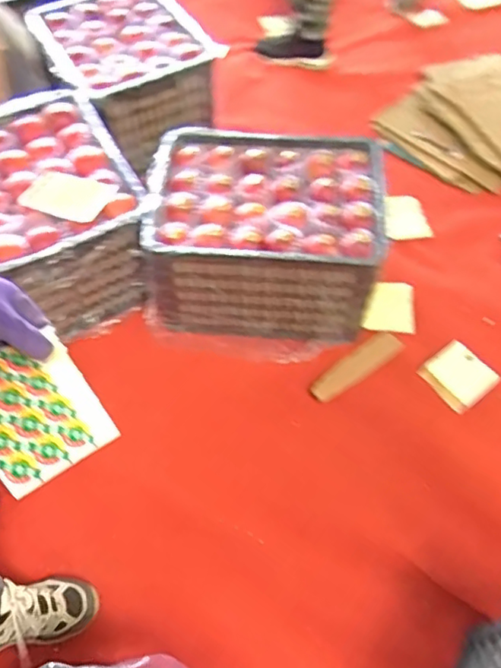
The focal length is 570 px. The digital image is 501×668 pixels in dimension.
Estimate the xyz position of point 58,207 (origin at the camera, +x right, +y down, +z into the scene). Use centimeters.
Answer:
(-41.6, -27.3, 121.7)

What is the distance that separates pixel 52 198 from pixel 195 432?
0.607 m

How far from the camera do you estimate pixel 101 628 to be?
1.045m

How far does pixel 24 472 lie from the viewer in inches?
17.14

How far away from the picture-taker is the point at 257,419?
1.293 m

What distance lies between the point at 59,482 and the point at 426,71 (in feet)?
5.152

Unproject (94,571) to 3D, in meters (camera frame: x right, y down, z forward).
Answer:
(-0.313, 0.477, 1.113)

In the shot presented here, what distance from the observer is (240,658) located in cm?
103.9

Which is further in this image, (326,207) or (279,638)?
(326,207)

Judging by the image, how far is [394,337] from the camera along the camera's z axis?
1.356 meters

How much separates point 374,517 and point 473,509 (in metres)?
0.203

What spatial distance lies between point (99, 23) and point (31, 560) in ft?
4.558

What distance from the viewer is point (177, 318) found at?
1.349 m

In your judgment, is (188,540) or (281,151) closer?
(188,540)

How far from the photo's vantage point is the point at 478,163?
164.0 centimetres

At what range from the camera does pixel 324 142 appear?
1.292 metres

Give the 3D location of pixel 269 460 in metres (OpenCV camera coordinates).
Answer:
(0.041, 0.278, 1.238)

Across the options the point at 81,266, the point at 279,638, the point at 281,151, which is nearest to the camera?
the point at 279,638

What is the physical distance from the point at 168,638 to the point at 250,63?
5.885 feet

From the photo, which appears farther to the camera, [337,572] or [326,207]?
[326,207]

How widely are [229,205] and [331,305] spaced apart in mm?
307

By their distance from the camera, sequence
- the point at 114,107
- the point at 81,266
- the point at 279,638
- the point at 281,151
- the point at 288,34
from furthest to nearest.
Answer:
the point at 288,34 > the point at 114,107 > the point at 281,151 > the point at 81,266 > the point at 279,638

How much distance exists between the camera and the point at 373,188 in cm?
125.5
